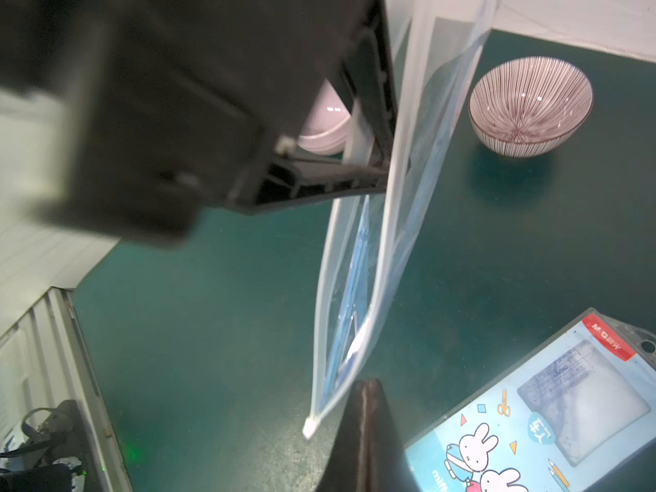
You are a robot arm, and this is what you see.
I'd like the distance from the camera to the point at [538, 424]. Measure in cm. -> 20.3 centimetres
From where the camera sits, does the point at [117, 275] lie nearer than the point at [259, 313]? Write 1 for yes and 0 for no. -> 0
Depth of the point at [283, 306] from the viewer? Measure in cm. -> 34.8 centimetres
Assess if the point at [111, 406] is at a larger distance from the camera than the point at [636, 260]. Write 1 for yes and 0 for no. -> 1
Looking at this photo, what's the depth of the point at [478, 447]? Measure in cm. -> 21.5 centimetres
